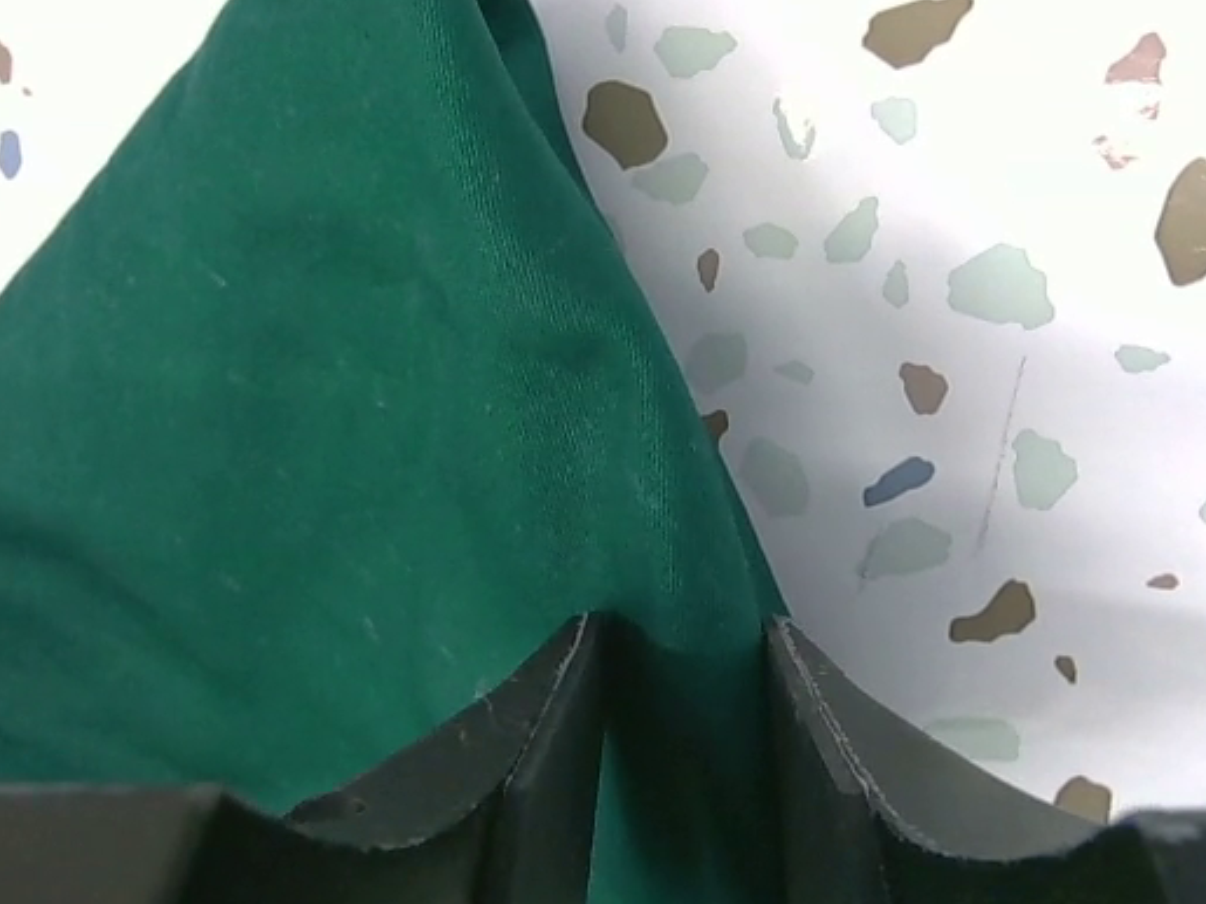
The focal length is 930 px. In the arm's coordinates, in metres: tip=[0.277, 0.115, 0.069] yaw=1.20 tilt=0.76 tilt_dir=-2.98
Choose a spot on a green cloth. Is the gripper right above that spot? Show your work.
Green cloth: at (324, 415)
Spot straight below the gripper: (679, 635)
Gap right in the image: about -0.083 m
Gap up in the image: about 0.031 m
Image right, in the arm's axes = (cos(yaw), sin(yaw)) = (cos(1.20), sin(1.20)) = (0.362, 0.932)
Image up, in the arm's axes = (-sin(yaw), cos(yaw)) = (-0.932, 0.362)
Move = gap right * image right + gap up * image up = -0.083 * (0.362, 0.932) + 0.031 * (-0.932, 0.362) = (-0.059, -0.066) m
Target = tip + move = (0.277, 0.115) + (-0.059, -0.066) = (0.218, 0.049) m
Distance to move = sqrt((-0.059)^2 + (-0.066)^2) = 0.089 m
Lined up (within 0.02 m)? 0.089 >= 0.02, so no
